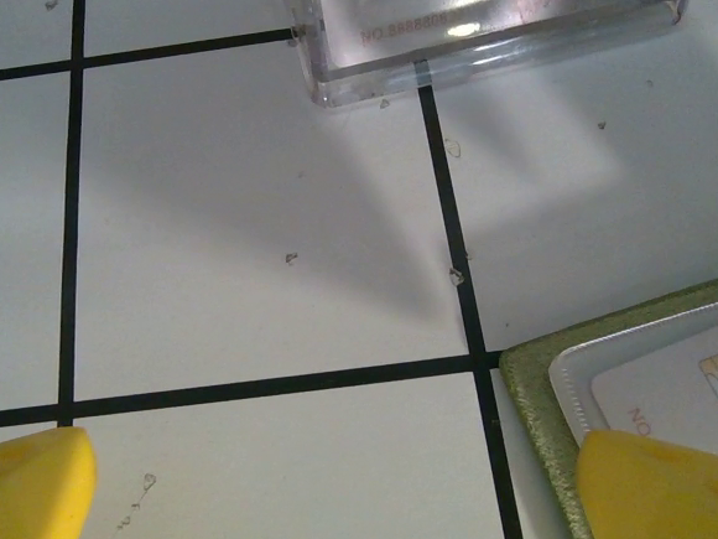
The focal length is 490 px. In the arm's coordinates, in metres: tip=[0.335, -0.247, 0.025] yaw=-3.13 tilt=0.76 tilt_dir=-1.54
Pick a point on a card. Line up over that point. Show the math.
Card: pixel (676, 390)
Going straight down, the gripper lands at: (335, 449)
Gap right in the picture ≈ 0.077 m
Gap up in the picture ≈ 0.012 m
Picture right, in the arm's axes = (cos(yaw), sin(yaw)) = (cos(-3.13), sin(-3.13)) = (-1.000, -0.012)
Picture up, in the arm's axes = (-sin(yaw), cos(yaw)) = (0.012, -1.000)
Move = gap right × picture right + gap up × picture up = 0.077 × (-1.000, -0.012) + 0.012 × (0.012, -1.000) = (-0.077, -0.013) m
New position = tip + move = (0.335, -0.247) + (-0.077, -0.013) = (0.258, -0.260) m
Length of the move = √((-0.077)² + (-0.013)²) = 0.078 m
Already lined up (within 0.02 m)? 0.078 ≥ 0.02, so no
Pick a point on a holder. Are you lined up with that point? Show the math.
Holder: pixel (536, 390)
Going straight down, the gripper lands at: (335, 449)
Gap right in the picture ≈ 0.045 m
Gap up in the picture ≈ 0.012 m
Picture right, in the arm's axes = (cos(yaw), sin(yaw)) = (cos(-3.13), sin(-3.13)) = (-1.000, -0.012)
Picture up, in the arm's axes = (-sin(yaw), cos(yaw)) = (0.012, -1.000)
Move = gap right × picture right + gap up × picture up = 0.045 × (-1.000, -0.012) + 0.012 × (0.012, -1.000) = (-0.045, -0.013) m
New position = tip + move = (0.335, -0.247) + (-0.045, -0.013) = (0.290, -0.260) m
Length of the move = √((-0.045)² + (-0.013)²) = 0.047 m
Lined up (within 0.02 m)? 0.047 ≥ 0.02, so no
